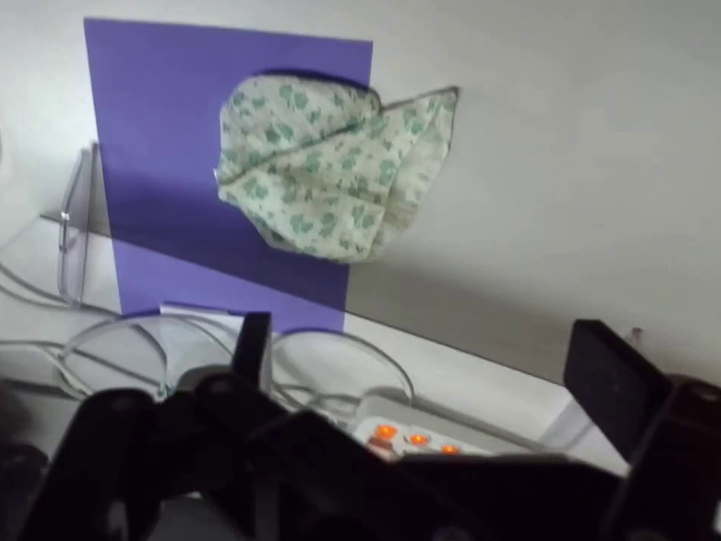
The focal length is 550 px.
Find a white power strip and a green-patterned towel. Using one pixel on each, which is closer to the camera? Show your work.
White power strip: pixel (397, 430), depth ≈ 64.7 cm
Green-patterned towel: pixel (331, 160), depth ≈ 50.7 cm
Comparison: 50.7 < 64.7
Answer: green-patterned towel
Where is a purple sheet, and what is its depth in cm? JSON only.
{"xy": [167, 68], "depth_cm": 50.5}
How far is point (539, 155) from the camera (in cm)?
52.2
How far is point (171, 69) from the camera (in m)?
0.505
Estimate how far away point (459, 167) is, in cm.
53.3
